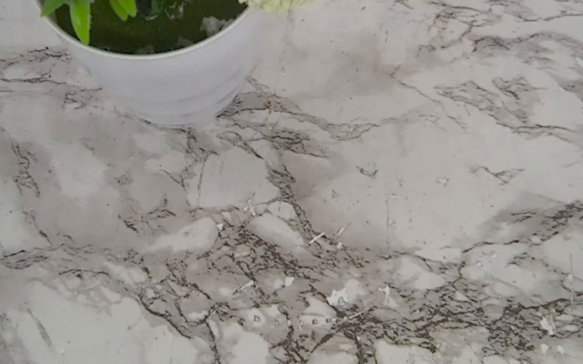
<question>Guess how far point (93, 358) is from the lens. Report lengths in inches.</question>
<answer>11.5 inches</answer>
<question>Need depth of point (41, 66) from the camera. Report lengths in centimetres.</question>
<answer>34.5 centimetres</answer>
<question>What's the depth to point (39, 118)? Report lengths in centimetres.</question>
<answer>33.3 centimetres</answer>
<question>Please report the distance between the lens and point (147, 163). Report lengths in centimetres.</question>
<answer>32.8 centimetres</answer>
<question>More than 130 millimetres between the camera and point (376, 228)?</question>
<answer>yes</answer>
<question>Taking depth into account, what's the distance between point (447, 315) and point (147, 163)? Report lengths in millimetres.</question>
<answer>203 millimetres</answer>
